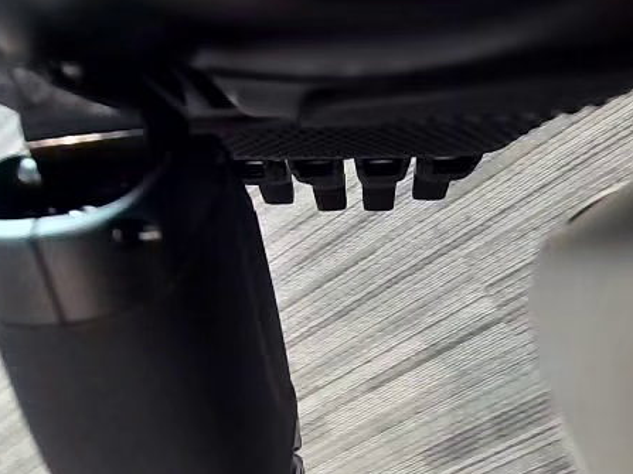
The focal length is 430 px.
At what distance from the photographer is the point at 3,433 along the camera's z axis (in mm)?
807

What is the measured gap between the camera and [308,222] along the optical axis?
639 mm

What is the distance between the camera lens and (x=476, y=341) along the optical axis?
0.54 meters

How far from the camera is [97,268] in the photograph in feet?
0.15

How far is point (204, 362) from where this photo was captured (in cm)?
5.3

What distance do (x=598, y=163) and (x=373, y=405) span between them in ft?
1.39

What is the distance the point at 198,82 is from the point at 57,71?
0.01 meters

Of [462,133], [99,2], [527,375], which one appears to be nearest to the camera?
[99,2]

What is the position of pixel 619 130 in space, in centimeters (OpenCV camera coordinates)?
(36.9, -12.9, 51.5)

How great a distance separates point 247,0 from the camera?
0.04 meters

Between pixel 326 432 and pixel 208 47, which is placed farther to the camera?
pixel 326 432

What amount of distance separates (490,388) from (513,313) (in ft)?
0.33

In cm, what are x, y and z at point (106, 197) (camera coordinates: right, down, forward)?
(-2.6, -0.5, 5.4)

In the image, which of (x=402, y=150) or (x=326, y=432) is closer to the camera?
(x=402, y=150)

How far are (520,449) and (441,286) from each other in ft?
0.73

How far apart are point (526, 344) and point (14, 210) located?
56.9 centimetres

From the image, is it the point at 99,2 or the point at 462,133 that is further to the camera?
the point at 462,133

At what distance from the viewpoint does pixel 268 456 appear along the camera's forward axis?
0.205 ft

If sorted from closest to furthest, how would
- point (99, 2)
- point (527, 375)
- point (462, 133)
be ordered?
1. point (99, 2)
2. point (462, 133)
3. point (527, 375)

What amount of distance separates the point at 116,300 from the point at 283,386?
33mm

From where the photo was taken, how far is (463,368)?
53.7cm

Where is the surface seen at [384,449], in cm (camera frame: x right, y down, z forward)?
(9.3, 29.1, 55.8)

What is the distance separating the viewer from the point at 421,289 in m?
0.57
